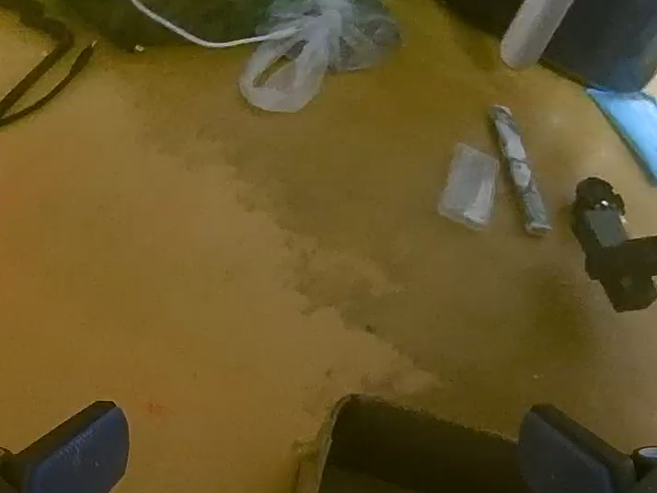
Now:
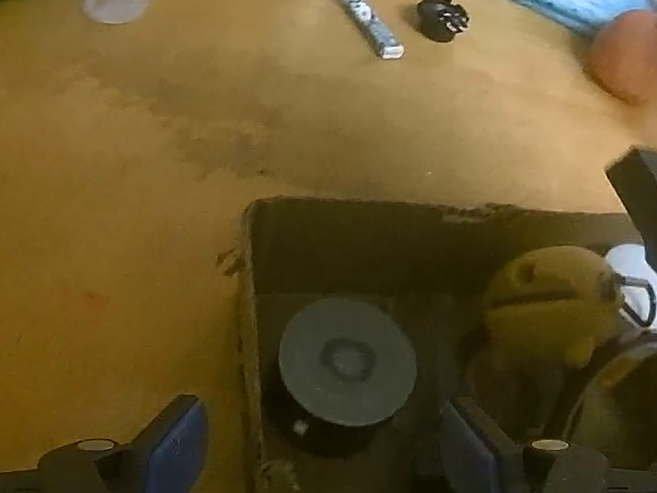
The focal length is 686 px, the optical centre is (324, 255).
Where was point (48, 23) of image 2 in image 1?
[200, 85]
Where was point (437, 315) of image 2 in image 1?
out of view
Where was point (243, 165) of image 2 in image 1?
[353, 312]
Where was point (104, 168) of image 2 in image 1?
[210, 270]
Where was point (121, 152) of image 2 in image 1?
[232, 258]
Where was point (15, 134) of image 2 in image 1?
[130, 200]
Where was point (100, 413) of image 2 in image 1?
out of view
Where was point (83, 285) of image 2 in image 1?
[149, 391]
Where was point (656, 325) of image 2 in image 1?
out of view
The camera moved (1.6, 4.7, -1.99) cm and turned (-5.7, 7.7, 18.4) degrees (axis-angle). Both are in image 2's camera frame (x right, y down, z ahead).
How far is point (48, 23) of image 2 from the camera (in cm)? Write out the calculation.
In image 1: (200, 85)
Lens distortion: too large to triangulate
Estimated depth ≈ 41.9 cm
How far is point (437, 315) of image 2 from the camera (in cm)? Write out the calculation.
In image 1: out of view, so can't triangulate
Estimated depth ≈ 34.1 cm
